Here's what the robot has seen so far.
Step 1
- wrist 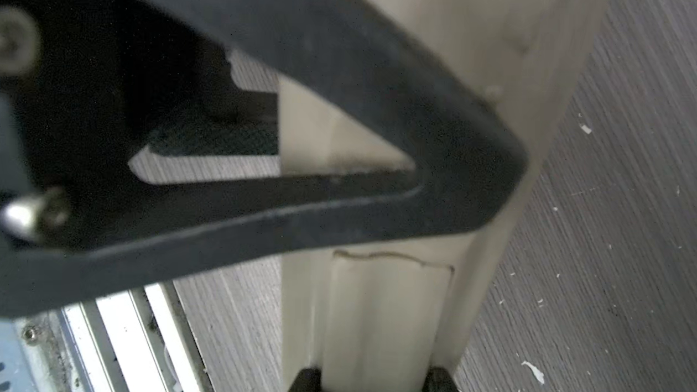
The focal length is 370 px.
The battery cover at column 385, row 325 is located 1 inch from the end effector's fingertips.
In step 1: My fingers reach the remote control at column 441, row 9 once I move 0 inches right, 3 inches up and 0 inches back.
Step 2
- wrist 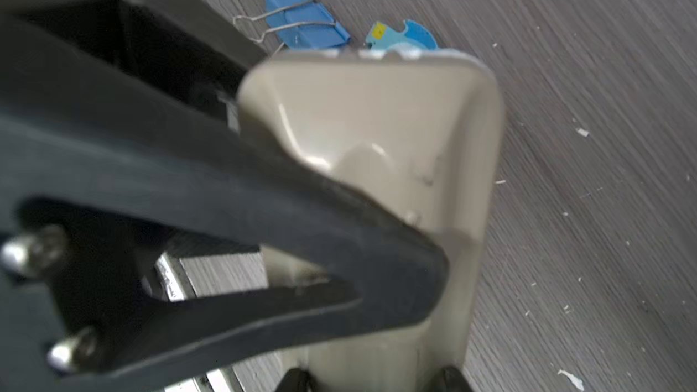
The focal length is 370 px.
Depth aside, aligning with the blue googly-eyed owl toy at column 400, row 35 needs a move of 1 inch right and 2 inches up.
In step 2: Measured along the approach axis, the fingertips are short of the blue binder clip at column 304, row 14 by 8 inches.
